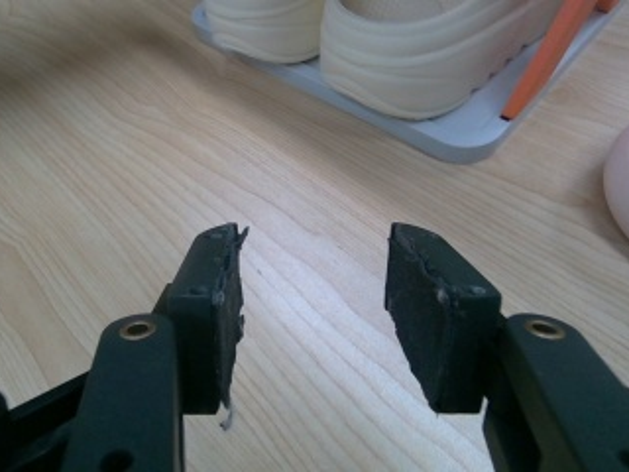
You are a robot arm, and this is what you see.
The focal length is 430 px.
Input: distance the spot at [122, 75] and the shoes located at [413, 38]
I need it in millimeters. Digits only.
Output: 215
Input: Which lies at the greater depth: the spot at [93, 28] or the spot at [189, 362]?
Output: spot at [93, 28]
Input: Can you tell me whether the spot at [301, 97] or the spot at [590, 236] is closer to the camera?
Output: spot at [590, 236]
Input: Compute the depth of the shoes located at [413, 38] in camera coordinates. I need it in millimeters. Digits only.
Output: 194
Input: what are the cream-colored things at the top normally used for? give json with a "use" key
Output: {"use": "wearing on your feet"}
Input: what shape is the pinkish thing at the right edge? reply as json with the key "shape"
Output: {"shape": "rounded"}
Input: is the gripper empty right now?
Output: yes, nothing between the jaws
